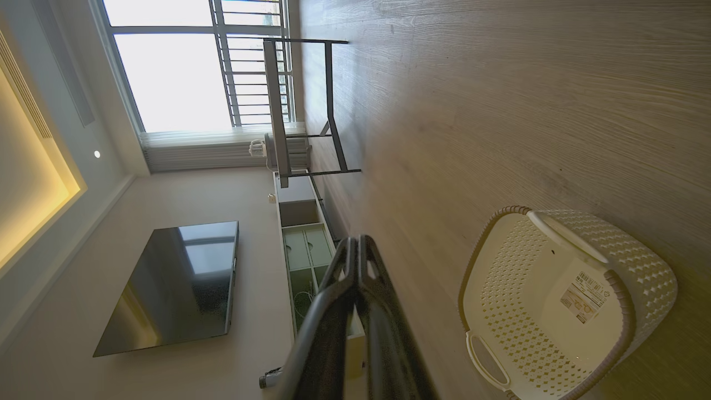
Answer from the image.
What distance is the basket at column 561, row 311 from the camera at? Don't use digits.
Answer: forty-eight centimetres
Between the basket at column 561, row 311 and the spot at column 477, row 373, what's the distance? Don't use digits.
Answer: thirty-nine centimetres
I need to know which of the spot at column 143, row 324 and the wall television at column 171, row 284 is farther from the camera.
Answer: the wall television at column 171, row 284
How far off is the low cabinet at column 303, row 244 from whoever took this picture? Don't use digits.
Answer: one hundred ninety-four centimetres
Can you estimate how far the wall television at column 171, row 284 is from the spot at column 301, row 112? Don't use digits.
Answer: two hundred sixty-three centimetres
Camera-to-spot at column 66, row 116 range? Don't use digits.
Answer: two hundred forty-two centimetres
